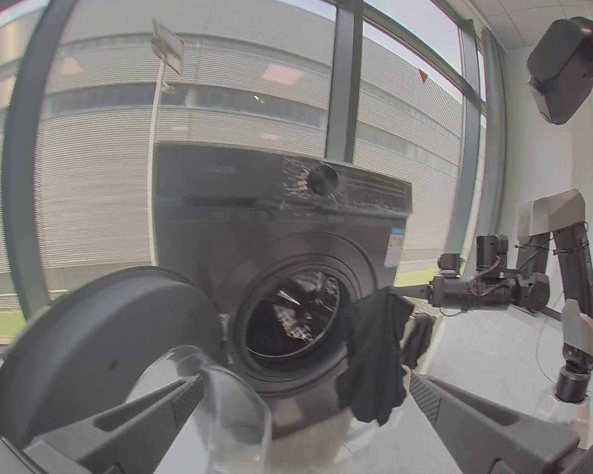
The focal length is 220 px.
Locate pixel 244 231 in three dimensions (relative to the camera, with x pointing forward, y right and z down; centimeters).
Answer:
(38.2, -9.1, -1.1)

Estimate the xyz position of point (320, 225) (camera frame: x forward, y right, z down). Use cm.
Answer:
(44.5, 4.8, -2.4)

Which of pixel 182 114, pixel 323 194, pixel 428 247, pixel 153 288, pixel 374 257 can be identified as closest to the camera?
pixel 153 288

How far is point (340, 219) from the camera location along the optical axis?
462 mm

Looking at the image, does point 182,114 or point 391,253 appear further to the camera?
point 182,114

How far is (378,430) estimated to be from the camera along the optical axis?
1.912 feet

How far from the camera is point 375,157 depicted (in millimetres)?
1230

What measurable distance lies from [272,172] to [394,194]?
0.316 m

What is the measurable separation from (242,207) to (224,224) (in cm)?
4.2

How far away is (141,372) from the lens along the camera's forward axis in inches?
5.09

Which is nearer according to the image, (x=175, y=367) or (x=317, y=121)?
(x=175, y=367)

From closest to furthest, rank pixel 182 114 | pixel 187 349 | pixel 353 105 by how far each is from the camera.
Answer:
pixel 187 349, pixel 182 114, pixel 353 105

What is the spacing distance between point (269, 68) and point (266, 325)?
1126mm

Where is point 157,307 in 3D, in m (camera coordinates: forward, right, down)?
(0.162, -0.118, 0.056)

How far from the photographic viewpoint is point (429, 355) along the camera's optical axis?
1.010 meters

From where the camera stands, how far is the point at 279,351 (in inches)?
24.65

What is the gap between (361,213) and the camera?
480 millimetres

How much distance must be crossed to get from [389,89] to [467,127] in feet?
3.199

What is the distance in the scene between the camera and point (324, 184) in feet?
1.394

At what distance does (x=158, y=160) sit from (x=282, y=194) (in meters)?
0.210

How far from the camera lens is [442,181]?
62.53 inches

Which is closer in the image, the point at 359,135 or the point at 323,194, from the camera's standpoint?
the point at 323,194

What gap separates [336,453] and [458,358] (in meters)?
0.940
